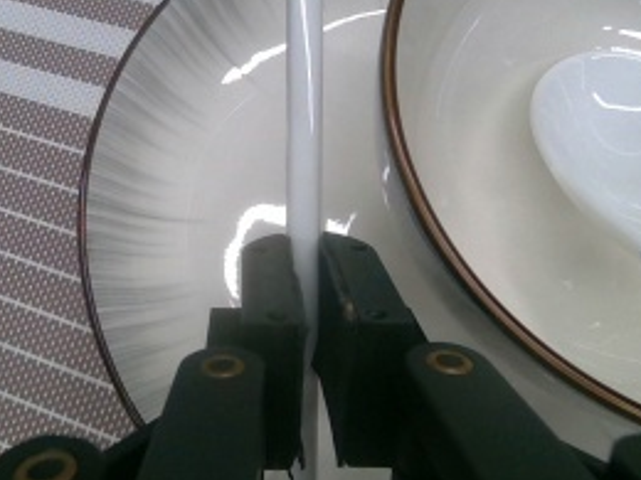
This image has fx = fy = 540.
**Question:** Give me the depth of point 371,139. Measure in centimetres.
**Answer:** 15.9

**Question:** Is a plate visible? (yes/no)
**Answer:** yes

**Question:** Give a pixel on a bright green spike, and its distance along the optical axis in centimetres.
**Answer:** no bright green spike in this image

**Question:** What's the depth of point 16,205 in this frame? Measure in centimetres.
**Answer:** 15.9

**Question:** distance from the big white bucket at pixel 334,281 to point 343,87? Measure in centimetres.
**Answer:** not in frame

